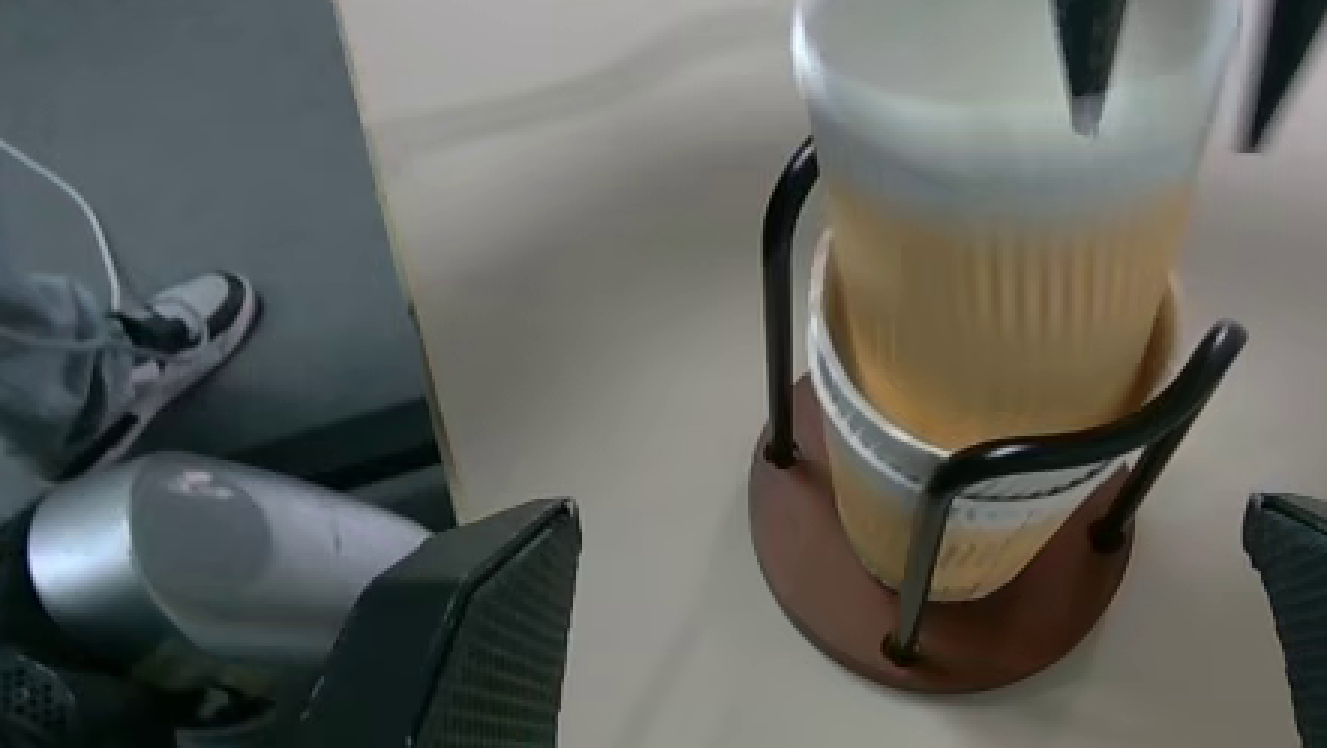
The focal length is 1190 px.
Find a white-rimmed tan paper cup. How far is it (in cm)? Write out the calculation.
Position in the image: (1007, 244)
Endpoints: (830, 204), (1198, 149)
Span in the image = sqrt((1198 - 830)^2 + (204 - 149)^2) = 372 px
Real span: about 5.7 cm
Depth = focal length * real span / span in the image = 1190 * 5.7 / 372 = 18.2 cm
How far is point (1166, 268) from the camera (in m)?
0.201
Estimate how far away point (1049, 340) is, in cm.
19.7
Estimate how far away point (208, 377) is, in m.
1.177
